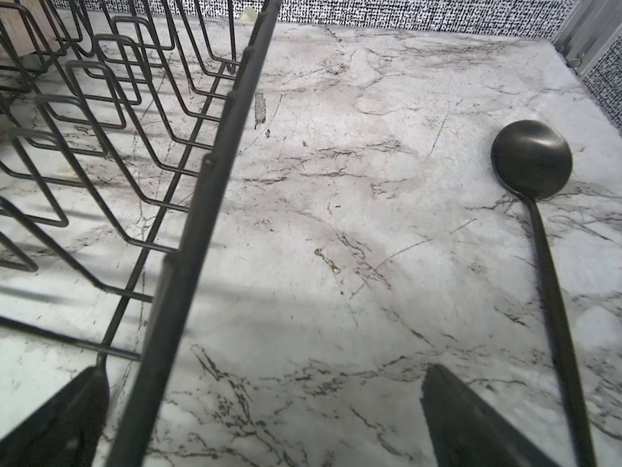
1. Which one is closer to the lens, point 579,73 or the ladle at 531,159, in this image?
It's the ladle at 531,159.
2. Depth of point 587,279 from the viewer? No need to be exact.
Point 587,279 sits about 208 millimeters away.
3. From this vantage point, how far off is point 294,332? No need to be exact.
Around 170 millimeters.
4. Kindly provide the distance between point 425,206 and the ladle at 531,159. No need to be exact.
Estimated: 74 millimeters.
